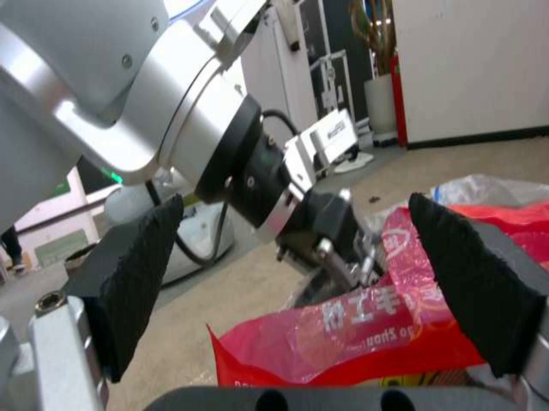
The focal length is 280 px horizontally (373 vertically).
Q1. Can you tell how far pixel x=438, y=240 is from the camera? Report lengths in centimeters. Format: JSON
A1. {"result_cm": 10.4}

Q2. The wrapper at x=355, y=331 is less than 6.8 centimetres from camera, true? Format: JSON
A2. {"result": false}

Q3. Looking at this photo, would you say pixel x=148, y=236 is nearer to the camera than pixel x=396, y=20? Format: JSON
A3. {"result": true}

Q4. Can you tell how far pixel x=395, y=319 is from the camera? Report lengths in centimeters. Format: JSON
A4. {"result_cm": 15.3}

Q5. Which is farther away in this picture, pixel x=154, y=103 or pixel x=106, y=306? Format: JSON
A5. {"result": "pixel x=154, y=103"}

Q6. Could you estimate how far pixel x=217, y=175 is from the camera? Report lengths in centimeters. Format: JSON
A6. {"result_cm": 18.3}

